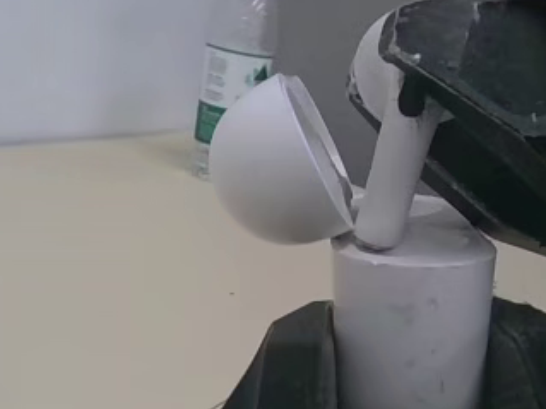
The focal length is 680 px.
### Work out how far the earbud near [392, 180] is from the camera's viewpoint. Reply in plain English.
The earbud near [392, 180] appears at a camera distance of 76mm.

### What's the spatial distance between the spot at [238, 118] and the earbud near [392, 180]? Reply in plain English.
The estimated distance from the earbud near [392, 180] to the spot at [238, 118] is 20mm.

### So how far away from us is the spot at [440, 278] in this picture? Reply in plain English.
The scene depth at the spot at [440, 278] is 73mm.

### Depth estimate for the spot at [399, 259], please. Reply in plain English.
In this image, the depth of the spot at [399, 259] is roughly 75mm.

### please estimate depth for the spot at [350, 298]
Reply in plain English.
The picture puts the spot at [350, 298] at a depth of 80mm.

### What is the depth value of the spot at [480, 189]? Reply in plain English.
Measured from the camera, the spot at [480, 189] is 85mm away.

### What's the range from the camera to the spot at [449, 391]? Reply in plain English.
The distance from the camera to the spot at [449, 391] is 77mm.

